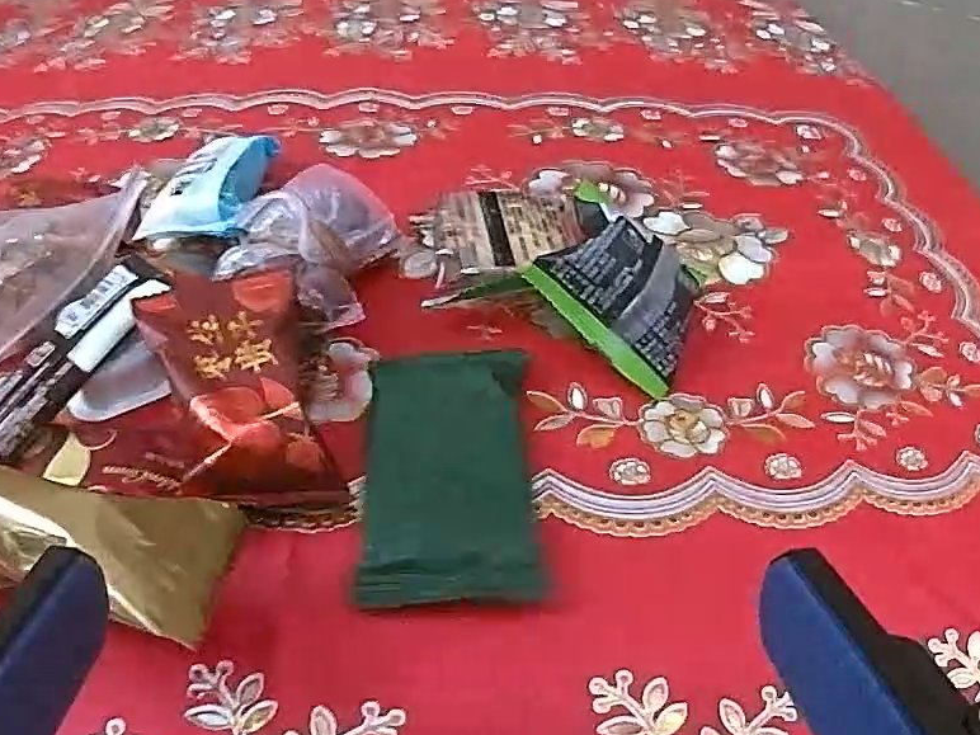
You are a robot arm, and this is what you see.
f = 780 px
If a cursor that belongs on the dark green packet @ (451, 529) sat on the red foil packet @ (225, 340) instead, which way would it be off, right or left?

Left

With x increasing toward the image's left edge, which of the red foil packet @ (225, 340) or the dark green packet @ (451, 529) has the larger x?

The red foil packet

